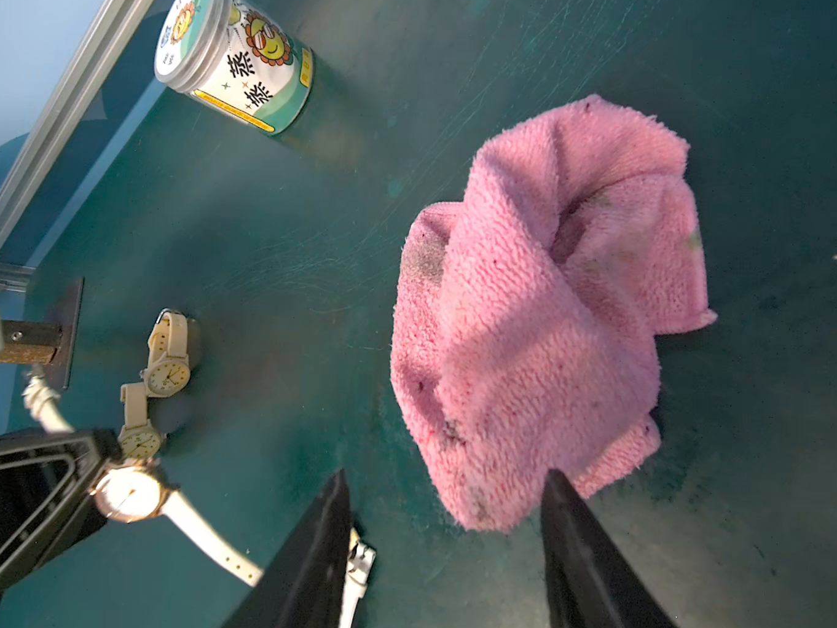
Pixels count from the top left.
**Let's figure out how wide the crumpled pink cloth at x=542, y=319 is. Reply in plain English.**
The crumpled pink cloth at x=542, y=319 has a width of 5.1 in.

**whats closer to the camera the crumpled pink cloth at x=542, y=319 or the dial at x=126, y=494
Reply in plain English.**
Out of the crumpled pink cloth at x=542, y=319 and the dial at x=126, y=494, closest to the camera is the crumpled pink cloth.

